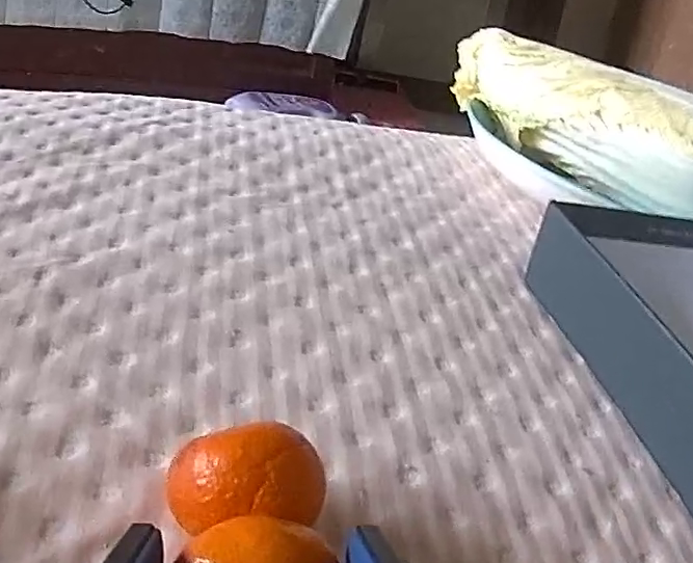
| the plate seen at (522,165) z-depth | 412 mm. |
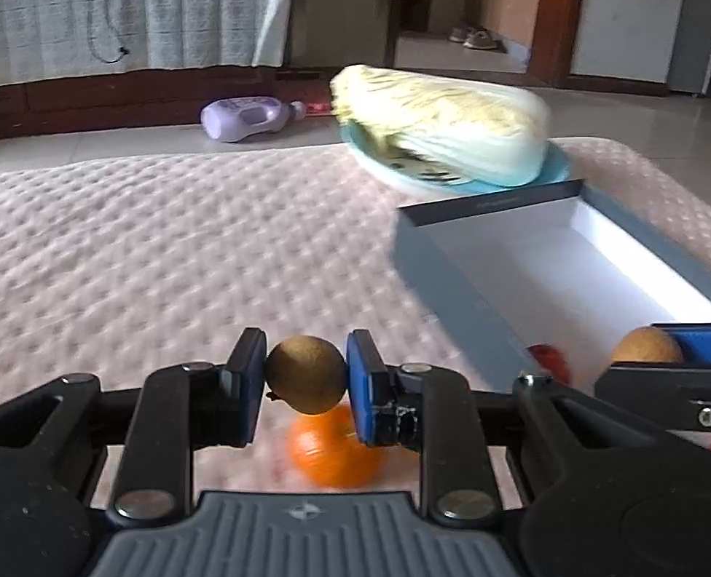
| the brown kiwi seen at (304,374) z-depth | 145 mm. |
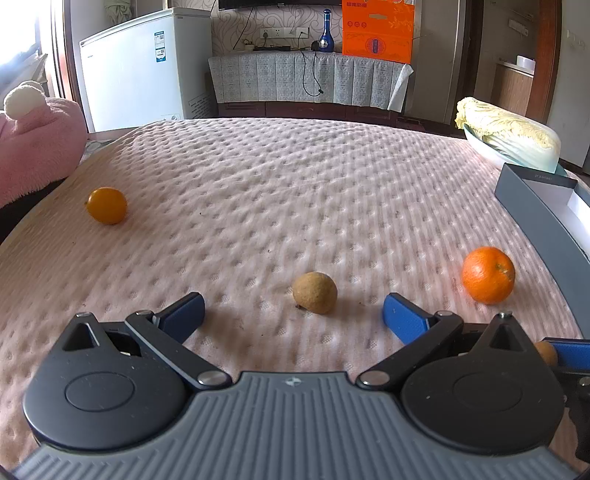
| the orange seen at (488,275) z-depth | 141 mm. |
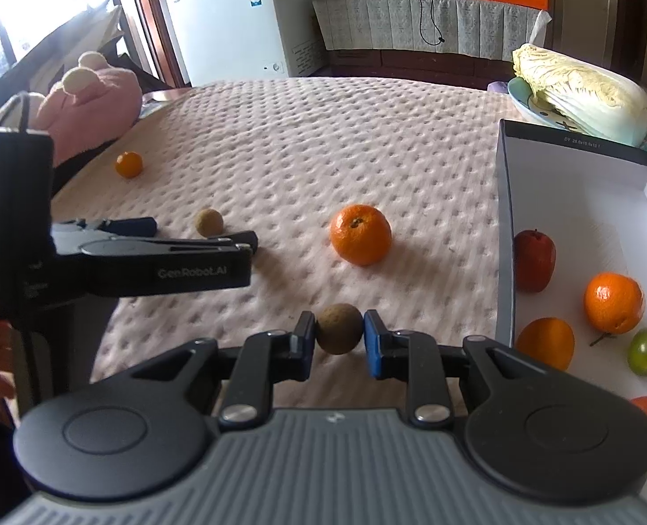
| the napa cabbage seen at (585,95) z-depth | 227 mm. |
